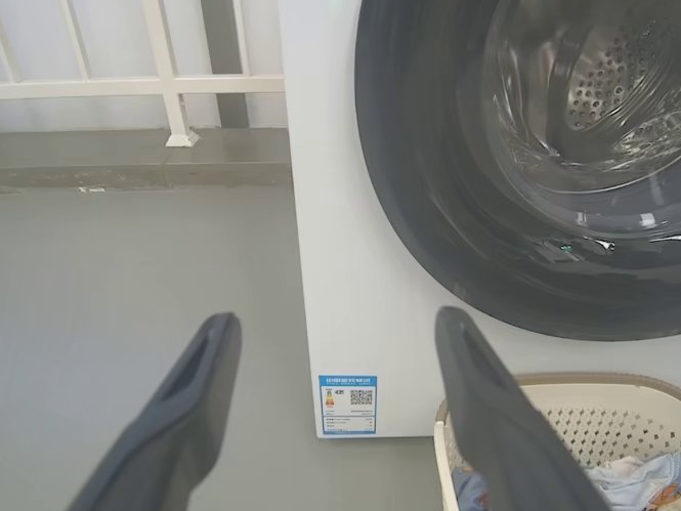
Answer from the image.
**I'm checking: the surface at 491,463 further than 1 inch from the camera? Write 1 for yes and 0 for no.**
1

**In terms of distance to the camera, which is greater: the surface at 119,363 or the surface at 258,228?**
the surface at 258,228

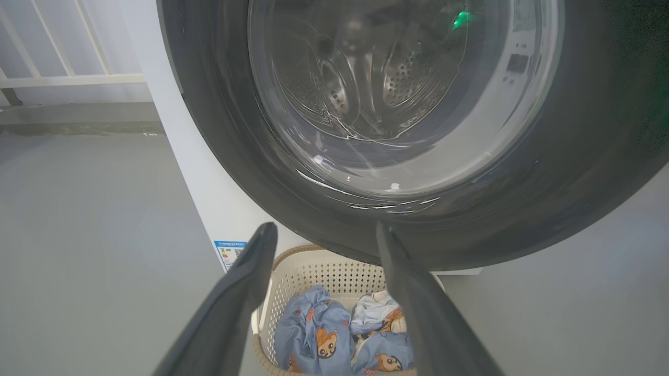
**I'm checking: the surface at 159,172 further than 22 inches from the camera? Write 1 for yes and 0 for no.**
1

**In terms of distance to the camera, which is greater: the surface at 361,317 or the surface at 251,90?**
the surface at 361,317

